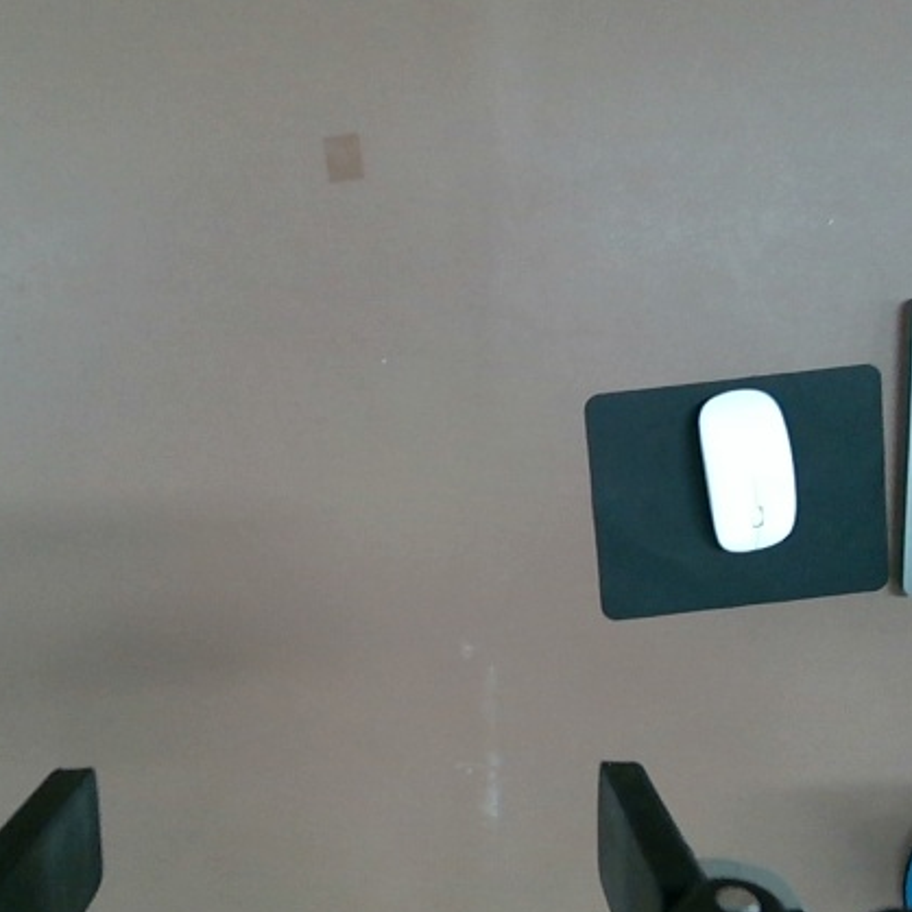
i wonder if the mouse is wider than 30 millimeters yes
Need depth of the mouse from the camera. The mouse is at a depth of 570 millimeters.
